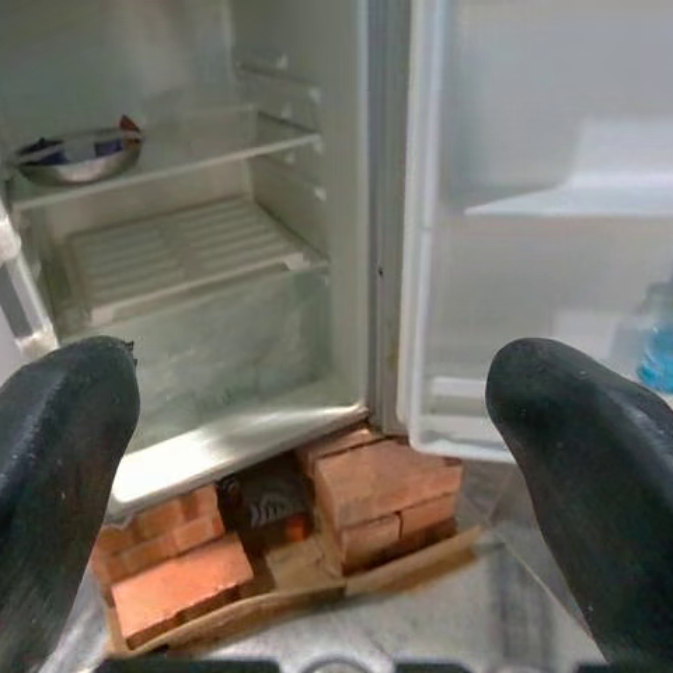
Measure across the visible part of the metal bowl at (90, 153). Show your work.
Physical size: about 14.2 cm
Opposite edges: (19, 172), (141, 141)
Apparent size = sqrt((141 - 19)^2 + (172 - 141)^2) = 126 px
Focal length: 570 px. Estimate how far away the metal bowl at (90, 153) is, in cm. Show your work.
Depth = focal length * physical size / apparent size = 570 * 14.2 / 126 = 64.2 cm
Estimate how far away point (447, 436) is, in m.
0.739
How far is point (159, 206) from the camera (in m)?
0.933
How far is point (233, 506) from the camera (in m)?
1.022
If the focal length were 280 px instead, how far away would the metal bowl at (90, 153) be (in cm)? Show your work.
Depth = focal length * physical size / apparent size = 280 * 14.2 / 126 = 31.6 cm
